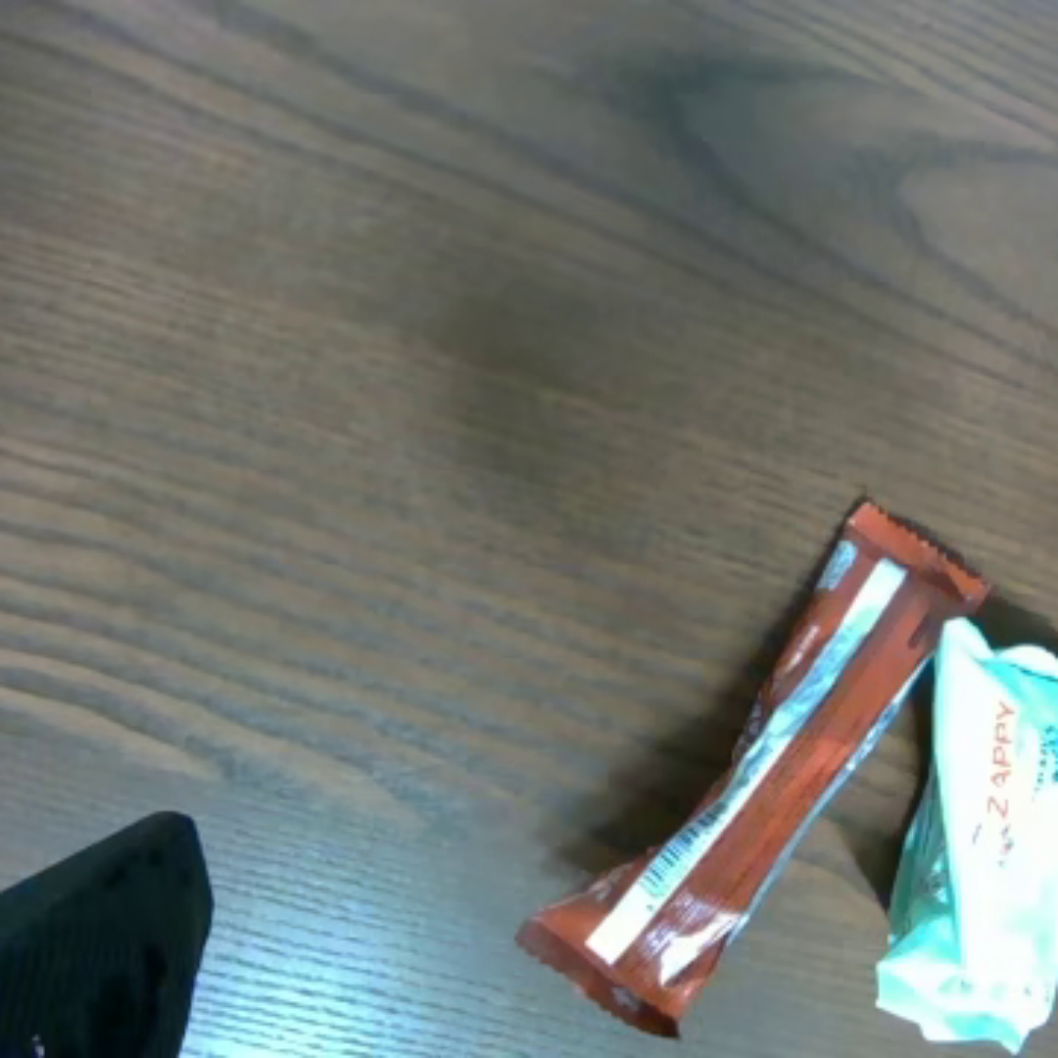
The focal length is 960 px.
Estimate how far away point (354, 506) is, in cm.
29.2
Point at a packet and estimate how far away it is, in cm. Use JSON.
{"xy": [633, 938], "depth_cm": 25.3}
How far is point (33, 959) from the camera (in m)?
0.07
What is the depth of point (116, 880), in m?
0.08
